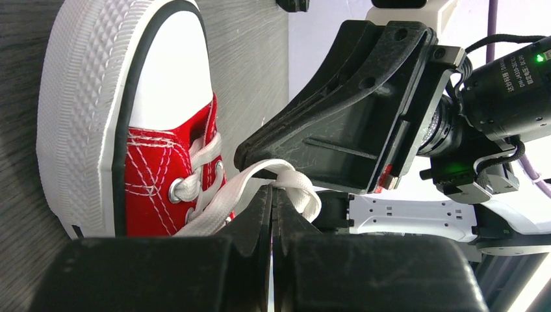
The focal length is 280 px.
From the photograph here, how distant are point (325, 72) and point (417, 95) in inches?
2.21

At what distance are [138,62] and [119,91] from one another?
0.011m

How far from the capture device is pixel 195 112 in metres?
0.119

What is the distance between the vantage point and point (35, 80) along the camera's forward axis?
94mm

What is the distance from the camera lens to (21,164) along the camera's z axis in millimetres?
91

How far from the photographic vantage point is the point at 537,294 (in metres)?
1.363

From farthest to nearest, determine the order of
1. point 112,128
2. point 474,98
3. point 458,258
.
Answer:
point 474,98 > point 112,128 > point 458,258

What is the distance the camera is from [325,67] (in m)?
0.179

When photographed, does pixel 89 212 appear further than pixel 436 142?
No

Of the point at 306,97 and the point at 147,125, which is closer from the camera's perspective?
the point at 147,125

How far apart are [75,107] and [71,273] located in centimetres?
6.7

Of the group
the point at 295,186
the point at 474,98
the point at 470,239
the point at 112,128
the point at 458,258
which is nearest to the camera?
the point at 458,258

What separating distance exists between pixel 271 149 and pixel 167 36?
0.069 metres

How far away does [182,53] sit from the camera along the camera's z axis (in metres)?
0.103

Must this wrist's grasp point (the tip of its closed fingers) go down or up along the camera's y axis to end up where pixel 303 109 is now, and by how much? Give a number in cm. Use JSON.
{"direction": "up", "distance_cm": 4.4}

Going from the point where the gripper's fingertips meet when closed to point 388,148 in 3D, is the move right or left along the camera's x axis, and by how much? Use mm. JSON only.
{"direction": "right", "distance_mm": 70}

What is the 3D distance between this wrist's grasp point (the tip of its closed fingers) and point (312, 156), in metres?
0.030

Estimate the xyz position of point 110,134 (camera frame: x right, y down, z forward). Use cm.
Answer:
(-5.0, -0.7, 8.5)

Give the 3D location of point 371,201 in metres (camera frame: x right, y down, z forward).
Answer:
(0.169, 0.079, 0.491)

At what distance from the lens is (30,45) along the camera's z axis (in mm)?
92

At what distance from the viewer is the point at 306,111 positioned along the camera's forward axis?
0.493 ft

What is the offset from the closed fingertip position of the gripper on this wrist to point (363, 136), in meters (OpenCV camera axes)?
(0.056, -0.030, 0.018)

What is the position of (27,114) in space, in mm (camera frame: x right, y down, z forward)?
(-82, -14, 92)

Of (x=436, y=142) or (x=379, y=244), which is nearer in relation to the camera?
(x=379, y=244)

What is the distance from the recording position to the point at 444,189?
0.260 metres

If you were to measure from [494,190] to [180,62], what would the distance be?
0.290m

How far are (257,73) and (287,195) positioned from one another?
28.6 centimetres
